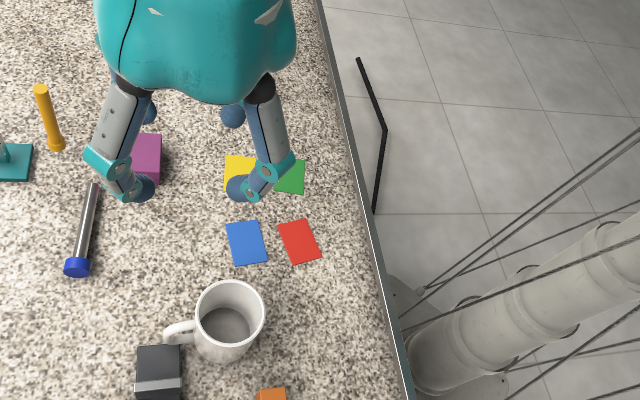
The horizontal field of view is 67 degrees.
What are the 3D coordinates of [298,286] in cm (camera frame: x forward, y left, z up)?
(68.7, 3.1, -12.4)

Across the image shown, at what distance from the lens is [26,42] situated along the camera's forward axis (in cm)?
78.2

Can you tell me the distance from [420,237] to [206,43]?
1.72m

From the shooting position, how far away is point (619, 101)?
2.69m

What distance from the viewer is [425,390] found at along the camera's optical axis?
4.090 ft

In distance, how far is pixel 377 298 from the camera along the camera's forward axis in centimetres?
71.1

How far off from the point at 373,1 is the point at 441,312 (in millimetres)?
1699

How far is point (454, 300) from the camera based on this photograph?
1.72 m

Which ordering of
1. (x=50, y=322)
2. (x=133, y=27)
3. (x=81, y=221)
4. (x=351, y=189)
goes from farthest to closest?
(x=351, y=189), (x=81, y=221), (x=50, y=322), (x=133, y=27)

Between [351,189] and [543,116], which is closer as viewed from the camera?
[351,189]

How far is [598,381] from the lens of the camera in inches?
67.18

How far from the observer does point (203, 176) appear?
0.74 meters

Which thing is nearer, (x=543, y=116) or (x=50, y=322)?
(x=50, y=322)

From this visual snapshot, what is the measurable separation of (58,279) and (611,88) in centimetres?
300.7

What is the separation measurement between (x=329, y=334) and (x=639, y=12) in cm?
378.0

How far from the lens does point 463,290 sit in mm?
1754

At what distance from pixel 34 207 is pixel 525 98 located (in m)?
2.38

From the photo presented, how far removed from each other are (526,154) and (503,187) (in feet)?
0.91

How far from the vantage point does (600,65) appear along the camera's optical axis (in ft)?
9.29

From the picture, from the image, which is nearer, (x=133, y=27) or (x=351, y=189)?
(x=133, y=27)

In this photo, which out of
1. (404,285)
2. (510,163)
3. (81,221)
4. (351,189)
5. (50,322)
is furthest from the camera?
(510,163)

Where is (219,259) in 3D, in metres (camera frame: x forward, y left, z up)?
(0.676, 0.142, -0.084)

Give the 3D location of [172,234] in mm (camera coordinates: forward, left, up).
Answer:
(677, 208, -49)
